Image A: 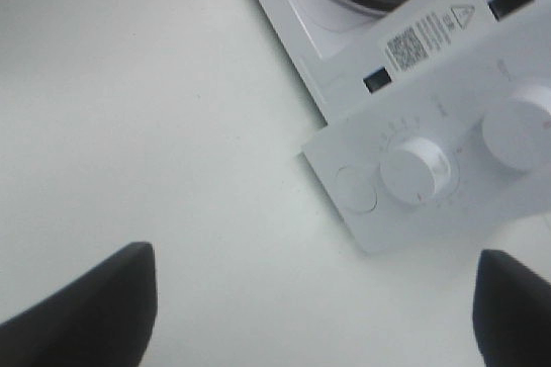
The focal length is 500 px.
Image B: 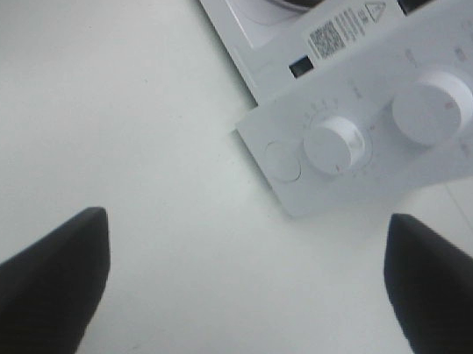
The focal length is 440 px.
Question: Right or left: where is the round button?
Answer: right

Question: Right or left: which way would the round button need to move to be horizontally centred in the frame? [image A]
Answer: left

